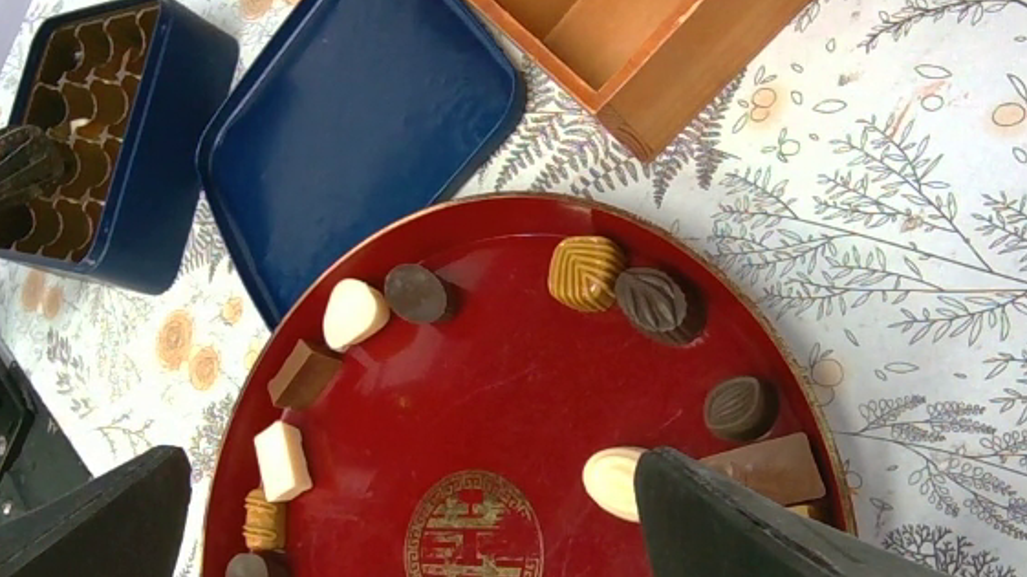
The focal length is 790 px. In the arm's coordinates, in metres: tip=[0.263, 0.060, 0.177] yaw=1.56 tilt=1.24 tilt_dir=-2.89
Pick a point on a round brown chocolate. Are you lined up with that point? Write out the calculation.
Round brown chocolate: at (745, 402)
Where the gripper would land, going straight down: (707, 525)
Error right in the image ~ 0.023 m
Error up in the image ~ 0.038 m
Image right, in the arm's axes = (cos(yaw), sin(yaw)) = (cos(1.56), sin(1.56)) = (0.011, 1.000)
Image up, in the arm's axes = (-sin(yaw), cos(yaw)) = (-1.000, 0.011)
Move = error right * image right + error up * image up = 0.023 * (0.011, 1.000) + 0.038 * (-1.000, 0.011) = (-0.038, 0.023) m
Goal = tip + move = (0.263, 0.060) + (-0.038, 0.023) = (0.225, 0.083) m
Length of the move = sqrt((-0.038)**2 + 0.023**2) = 0.044 m
Lined up (within 0.02 m)? 0.044 >= 0.02, so no
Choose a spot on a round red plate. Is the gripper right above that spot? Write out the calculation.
Round red plate: at (469, 407)
Where the gripper would land, going straight down: (707, 525)
Error right in the image ~ -0.098 m
Error up in the image ~ 0.057 m
Image right, in the arm's axes = (cos(yaw), sin(yaw)) = (cos(1.56), sin(1.56)) = (0.011, 1.000)
Image up, in the arm's axes = (-sin(yaw), cos(yaw)) = (-1.000, 0.011)
Move = error right * image right + error up * image up = -0.098 * (0.011, 1.000) + 0.057 * (-1.000, 0.011) = (-0.058, -0.097) m
Goal = tip + move = (0.263, 0.060) + (-0.058, -0.097) = (0.205, -0.037) m
Length of the move = sqrt((-0.058)**2 + (-0.097)**2) = 0.113 m
Lined up (within 0.02 m)? 0.113 >= 0.02, so no
